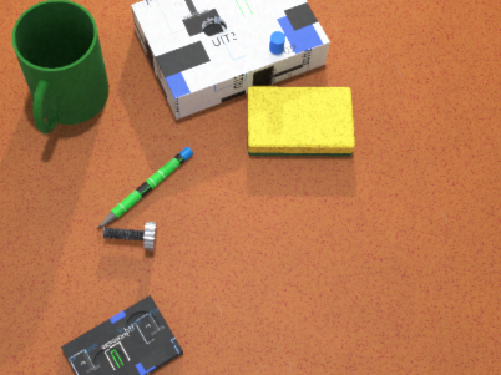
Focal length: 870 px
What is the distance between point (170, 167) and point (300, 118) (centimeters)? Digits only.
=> 15
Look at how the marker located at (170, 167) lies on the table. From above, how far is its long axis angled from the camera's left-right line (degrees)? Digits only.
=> 45
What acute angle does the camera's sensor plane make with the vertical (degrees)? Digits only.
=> 67
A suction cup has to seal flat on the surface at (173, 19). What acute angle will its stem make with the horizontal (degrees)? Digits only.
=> 90
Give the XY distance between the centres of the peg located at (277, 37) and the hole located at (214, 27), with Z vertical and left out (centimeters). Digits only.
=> 7
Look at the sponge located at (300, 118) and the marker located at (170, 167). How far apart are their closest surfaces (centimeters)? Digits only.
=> 6
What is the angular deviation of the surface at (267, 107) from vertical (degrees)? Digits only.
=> 90
